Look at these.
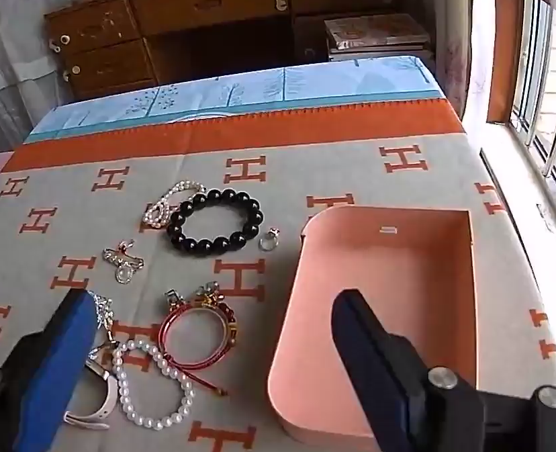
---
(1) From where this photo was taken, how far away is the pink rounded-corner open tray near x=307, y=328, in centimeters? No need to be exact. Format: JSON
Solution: {"result_cm": 30}
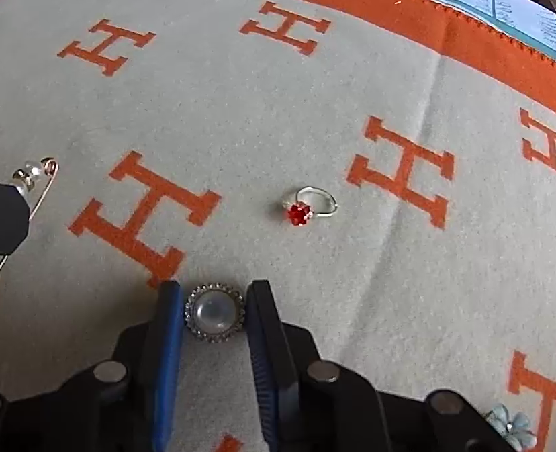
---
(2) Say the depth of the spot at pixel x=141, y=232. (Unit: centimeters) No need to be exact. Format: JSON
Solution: {"result_cm": 14}
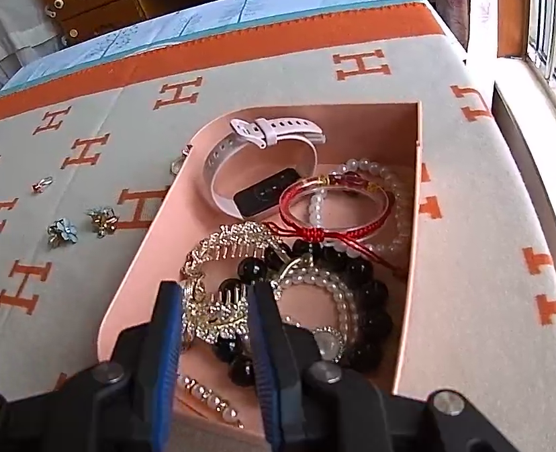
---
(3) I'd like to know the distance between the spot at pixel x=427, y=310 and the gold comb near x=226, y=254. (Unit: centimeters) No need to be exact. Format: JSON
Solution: {"result_cm": 11}
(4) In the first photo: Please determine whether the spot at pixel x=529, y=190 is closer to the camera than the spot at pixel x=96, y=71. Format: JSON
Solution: {"result": true}
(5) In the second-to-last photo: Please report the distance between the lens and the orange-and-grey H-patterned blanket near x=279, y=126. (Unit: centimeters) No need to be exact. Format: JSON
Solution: {"result_cm": 18}
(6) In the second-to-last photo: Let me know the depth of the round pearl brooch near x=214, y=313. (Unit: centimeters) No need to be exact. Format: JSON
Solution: {"result_cm": 13}
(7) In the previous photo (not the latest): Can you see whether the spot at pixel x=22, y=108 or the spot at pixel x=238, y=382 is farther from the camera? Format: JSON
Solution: {"result": "spot at pixel x=22, y=108"}
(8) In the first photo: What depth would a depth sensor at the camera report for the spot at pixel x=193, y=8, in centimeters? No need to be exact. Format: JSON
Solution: {"result_cm": 112}
